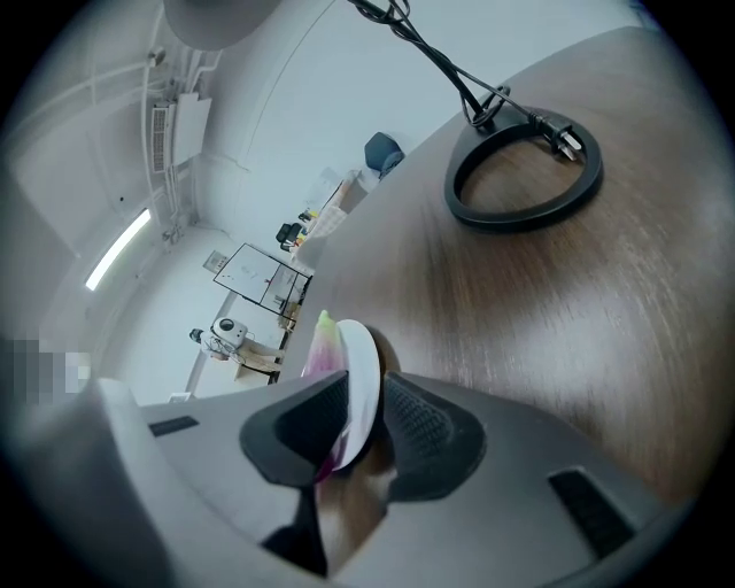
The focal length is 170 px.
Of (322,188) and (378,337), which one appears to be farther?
(322,188)

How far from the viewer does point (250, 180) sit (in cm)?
220.5

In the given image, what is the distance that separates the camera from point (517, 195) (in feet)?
0.33

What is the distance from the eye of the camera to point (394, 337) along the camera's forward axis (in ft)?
0.50

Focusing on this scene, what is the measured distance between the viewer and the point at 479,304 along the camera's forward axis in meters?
0.10

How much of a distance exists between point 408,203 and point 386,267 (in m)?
0.11

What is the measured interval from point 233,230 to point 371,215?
13.553ft

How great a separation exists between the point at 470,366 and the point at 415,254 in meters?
0.12

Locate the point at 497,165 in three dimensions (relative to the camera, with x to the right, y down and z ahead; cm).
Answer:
(12.9, -12.3, 12.4)

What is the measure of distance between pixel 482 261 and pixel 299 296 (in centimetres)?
407.4

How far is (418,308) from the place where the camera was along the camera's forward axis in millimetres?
145

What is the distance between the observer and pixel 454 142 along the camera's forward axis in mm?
212

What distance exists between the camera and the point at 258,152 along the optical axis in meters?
1.83

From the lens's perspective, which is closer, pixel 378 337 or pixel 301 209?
pixel 378 337

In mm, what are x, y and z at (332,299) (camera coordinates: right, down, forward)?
(-60, 14, 304)

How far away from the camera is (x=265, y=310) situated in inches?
131.73

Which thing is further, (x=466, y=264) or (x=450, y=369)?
(x=466, y=264)

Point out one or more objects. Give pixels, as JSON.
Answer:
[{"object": "eggplant", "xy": [323, 346]}, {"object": "cable", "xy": [556, 132]}]
